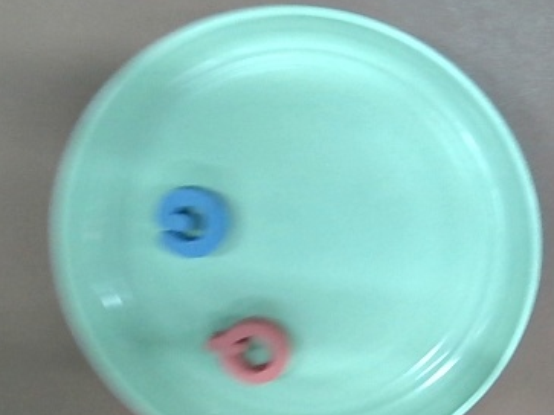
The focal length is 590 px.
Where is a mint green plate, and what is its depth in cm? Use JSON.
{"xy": [371, 179], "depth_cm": 25.0}
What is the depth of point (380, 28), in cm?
21.0
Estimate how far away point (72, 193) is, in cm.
24.1
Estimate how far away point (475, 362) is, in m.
0.254
